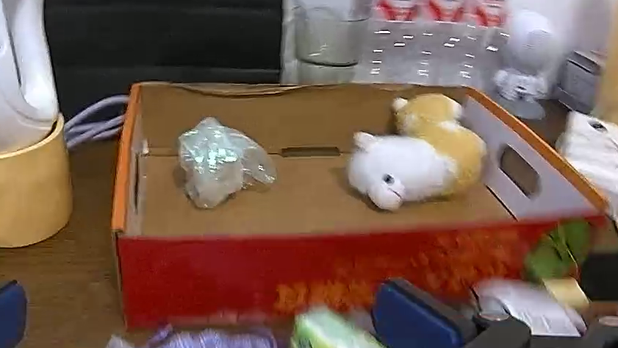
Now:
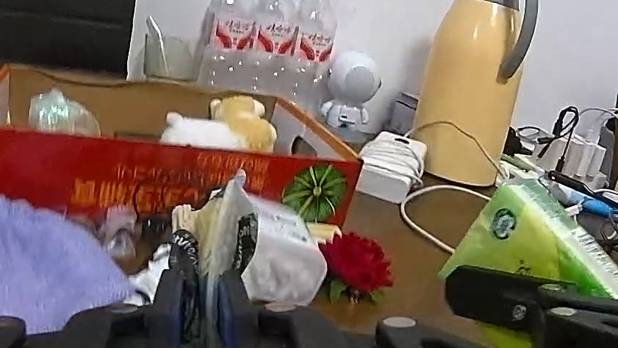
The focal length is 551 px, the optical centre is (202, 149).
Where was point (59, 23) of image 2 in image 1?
[190, 15]
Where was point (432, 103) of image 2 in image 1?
out of view
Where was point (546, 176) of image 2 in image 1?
out of view
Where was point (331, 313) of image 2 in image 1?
out of view
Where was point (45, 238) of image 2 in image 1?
out of view
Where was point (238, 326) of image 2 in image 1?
on the gripper
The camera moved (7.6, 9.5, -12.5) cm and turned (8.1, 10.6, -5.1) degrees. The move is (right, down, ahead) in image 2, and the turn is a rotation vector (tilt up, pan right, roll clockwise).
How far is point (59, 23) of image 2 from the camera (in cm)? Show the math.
Same point in image 1: (190, 15)
Lens distortion: too large to triangulate
Depth by eye ~ 65.3 cm
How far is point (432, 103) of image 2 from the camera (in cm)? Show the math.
Same point in image 1: out of view, so can't triangulate
Depth by eye ~ 70.4 cm
